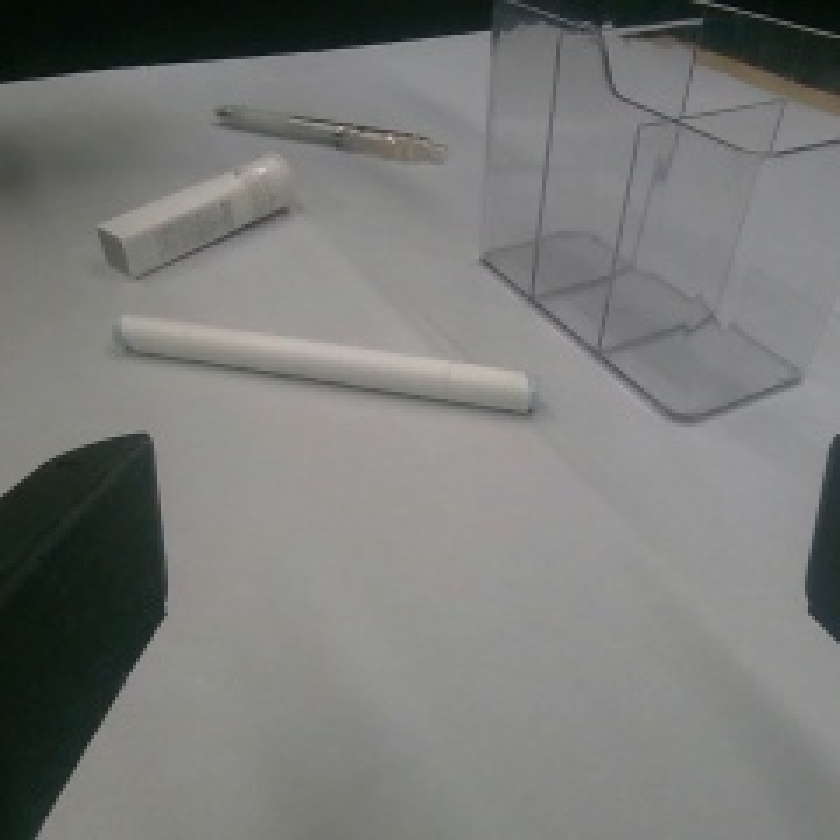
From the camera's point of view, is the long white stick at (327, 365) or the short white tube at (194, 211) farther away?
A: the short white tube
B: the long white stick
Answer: A
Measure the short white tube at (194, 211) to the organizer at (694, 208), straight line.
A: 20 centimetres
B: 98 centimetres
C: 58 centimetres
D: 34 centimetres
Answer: A
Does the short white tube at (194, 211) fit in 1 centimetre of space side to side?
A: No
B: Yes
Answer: A
